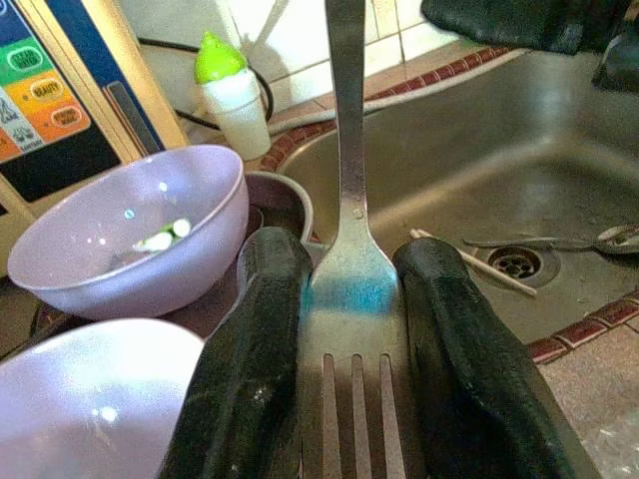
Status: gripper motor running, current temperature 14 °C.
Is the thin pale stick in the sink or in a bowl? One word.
Sink
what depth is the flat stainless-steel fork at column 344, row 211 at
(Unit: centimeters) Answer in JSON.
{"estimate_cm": 9.8}
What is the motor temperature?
The motor temperature is 14 °C.
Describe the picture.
A black gripper holds a metal fork beside a kitchen sink, with pale purple bowls on the left.
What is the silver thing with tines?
a metal fork
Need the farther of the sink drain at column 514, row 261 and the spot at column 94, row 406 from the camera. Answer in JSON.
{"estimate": "sink drain at column 514, row 261"}
